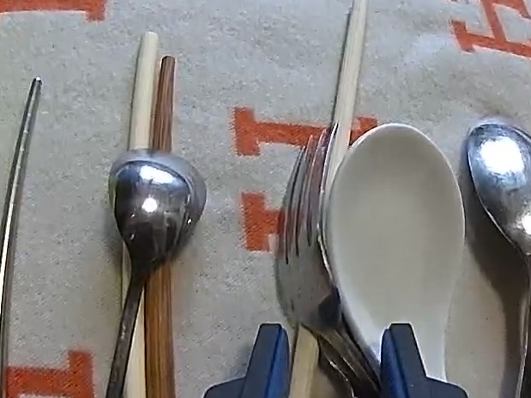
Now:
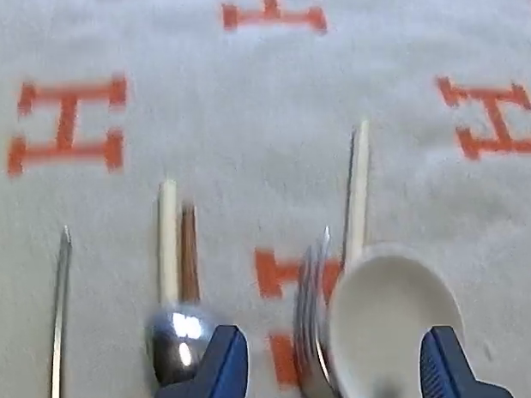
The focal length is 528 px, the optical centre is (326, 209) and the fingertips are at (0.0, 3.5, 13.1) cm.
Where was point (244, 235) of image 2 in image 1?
[224, 93]
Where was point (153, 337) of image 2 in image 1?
[118, 187]
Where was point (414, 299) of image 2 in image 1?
[409, 192]
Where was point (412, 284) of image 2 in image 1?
[408, 178]
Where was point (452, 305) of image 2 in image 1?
[444, 198]
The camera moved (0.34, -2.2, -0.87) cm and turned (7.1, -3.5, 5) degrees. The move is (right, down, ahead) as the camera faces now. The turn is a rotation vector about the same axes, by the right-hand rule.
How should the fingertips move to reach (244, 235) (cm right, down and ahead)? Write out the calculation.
In image 1: (224, 93)
Lens distortion: small
Without the rotation = (224, 93) rotated by (-7.1, 3.5, -5) degrees = (252, 168)
Disparity in y = 168 - 235 = -67 px
Pixels from centre = 168 - 209 = -41 px
Depth = (focal length * move down - pixels from centre * move ahead) / disparity = (528 * (-2.2) - (-41) * (-0.87)) / (-67) = (-1161.6 - 35.67) / (-67) = -1197.27 / (-67) = 17.9 cm
Right of the camera = (x - centre x) * depth / focal length = (244 - 326) * 17.9 / 528 = -2.8 cm
Down from the camera = (y - centre y) * depth / focal length = (235 - 209) * 17.9 / 528 = 0.9 cm
Offset = (right, down, depth) - fingertips = (-2.8, 0.9, 17.9) - (0.0, 3.5, 13.1) = (-2.8, -2.6, 4.8) cm
Between the fingers? no
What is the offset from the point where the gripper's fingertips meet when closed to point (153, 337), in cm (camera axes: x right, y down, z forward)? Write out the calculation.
In image 1: (118, 187)
Lens distortion: too large to triangulate
Depth ~ 14.0 cm
Right of the camera ~ -4.9 cm
Down from the camera ~ 3.6 cm
Offset = (right, down, depth) - fingertips = (-4.9, 3.6, 14.0) - (0.0, 3.5, 13.1) = (-4.9, 0.1, 0.9) cm
Between the fingers? maybe
